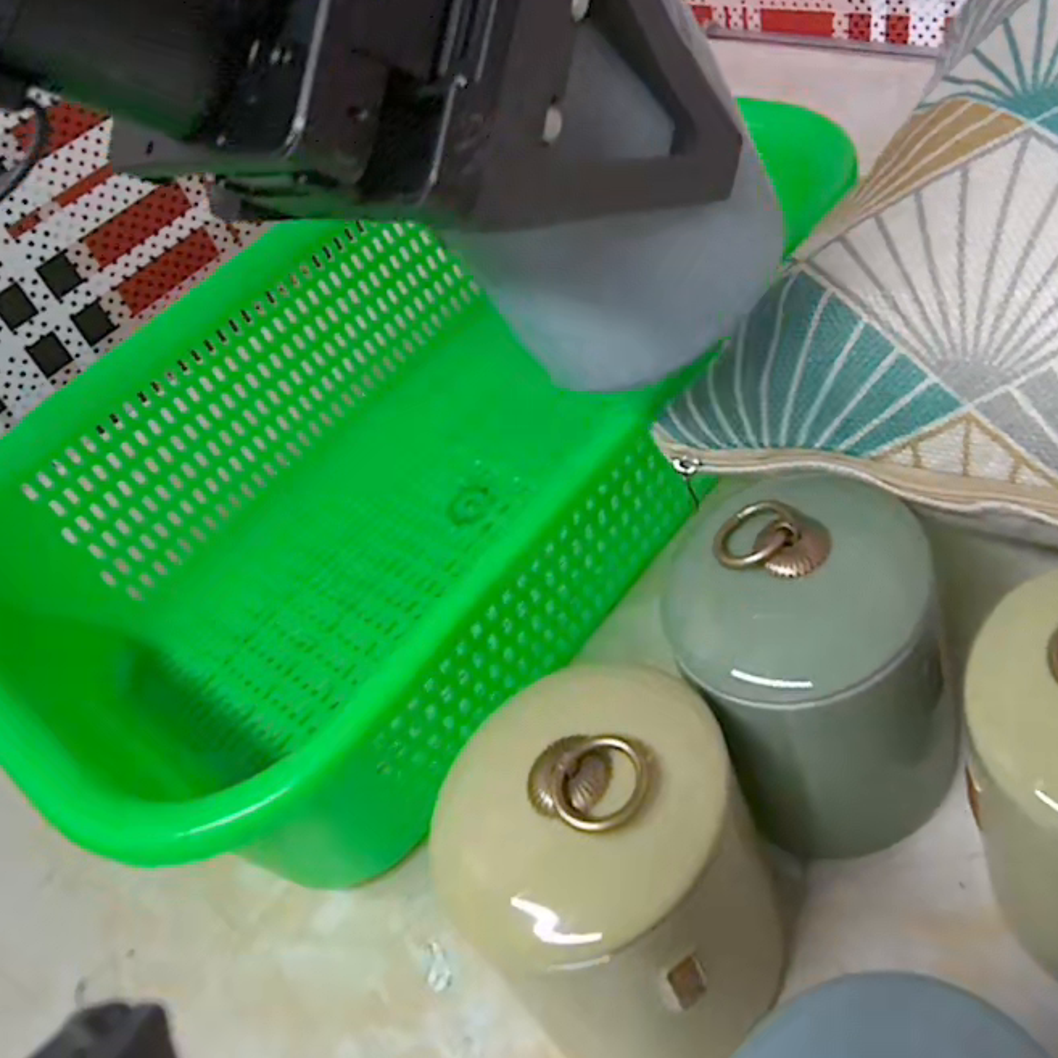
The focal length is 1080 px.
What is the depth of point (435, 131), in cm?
18.6
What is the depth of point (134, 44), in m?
0.18
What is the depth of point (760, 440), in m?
0.34
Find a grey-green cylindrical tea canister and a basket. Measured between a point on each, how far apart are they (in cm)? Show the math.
Grey-green cylindrical tea canister: pixel (799, 578), depth ~ 30.1 cm
Basket: pixel (305, 525), depth ~ 51.5 cm
Difference in the image plane ~ 20.7 cm
Depth difference = 51.5 - 30.1 = 21.4 cm
Straight-line distance = sqrt(difference in the image plane**2 + depth difference**2) = sqrt(20.7**2 + 21.4**2) = 29.8 cm
